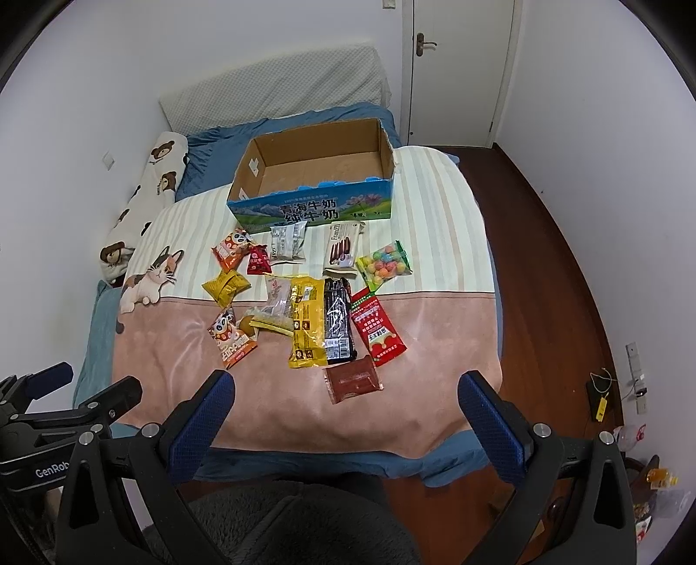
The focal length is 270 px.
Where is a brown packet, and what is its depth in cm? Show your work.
Location: (353, 378)
Edge pixels: (346, 362), (357, 395)
Size in the image = √((357 − 346)² + (395 − 362)²) = 35 px
Physical size ≈ 6.5 cm
Depth = focal length × physical size ÷ size in the image = 270 × 6.5 ÷ 35 = 50.1 cm
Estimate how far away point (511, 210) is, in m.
1.684
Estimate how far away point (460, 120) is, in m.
1.778
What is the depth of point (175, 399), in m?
0.490
